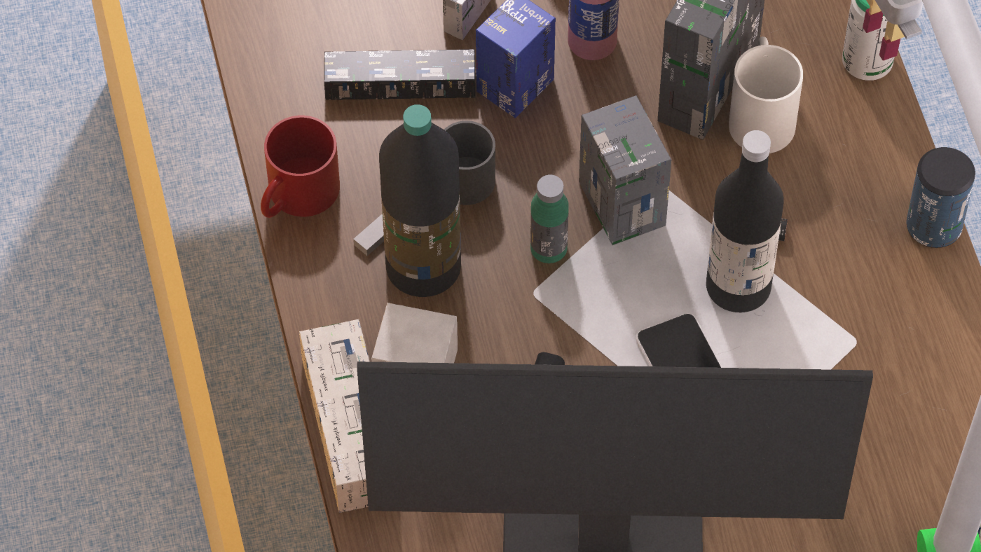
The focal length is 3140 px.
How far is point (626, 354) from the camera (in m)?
3.591
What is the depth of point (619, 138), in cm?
357.1
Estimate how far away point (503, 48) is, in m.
3.655
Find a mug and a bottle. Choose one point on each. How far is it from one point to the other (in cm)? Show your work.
Mug: at (766, 94), depth: about 376.0 cm
Bottle: at (745, 230), depth: about 346.5 cm
Gap in the image plane: about 17.5 cm
Depth gap = 376.0 - 346.5 = 29.5 cm
Distance = sqrt(gap in the image plane^2 + depth gap^2) = sqrt(17.5^2 + 29.5^2) = 34.3 cm
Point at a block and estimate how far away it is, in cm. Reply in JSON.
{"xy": [371, 237], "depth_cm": 365.8}
